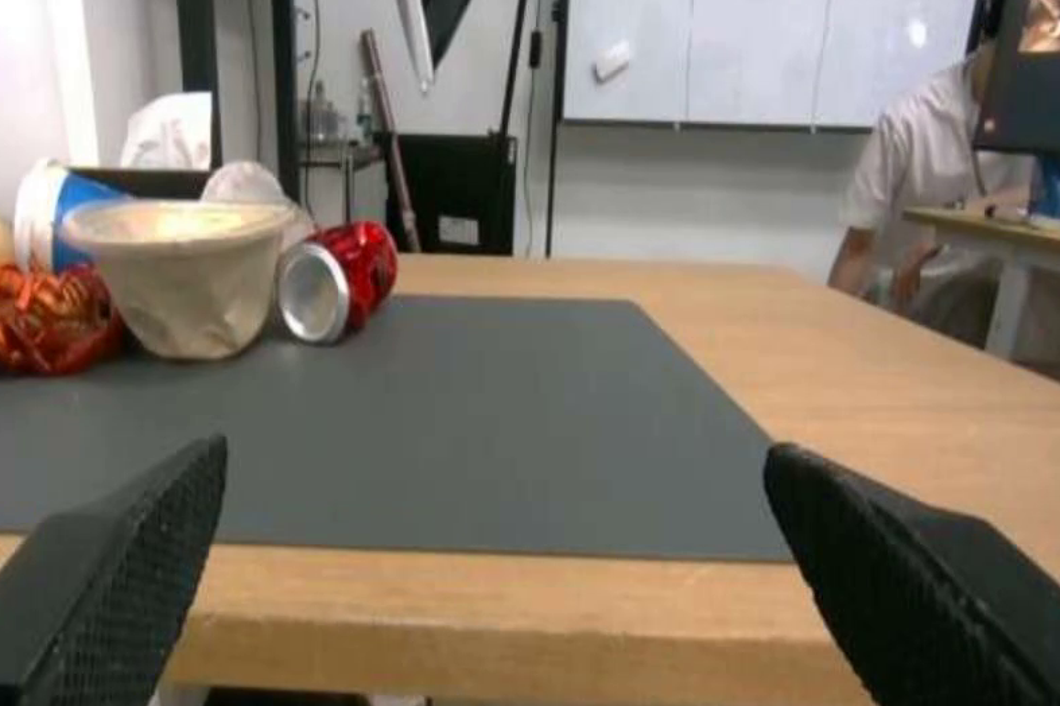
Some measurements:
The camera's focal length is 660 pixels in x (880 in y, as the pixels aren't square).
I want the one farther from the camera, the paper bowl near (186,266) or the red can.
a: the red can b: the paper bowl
a
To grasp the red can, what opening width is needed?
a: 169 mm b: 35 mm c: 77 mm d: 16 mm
c
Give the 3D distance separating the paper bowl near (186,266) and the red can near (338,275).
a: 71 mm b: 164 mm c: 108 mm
c
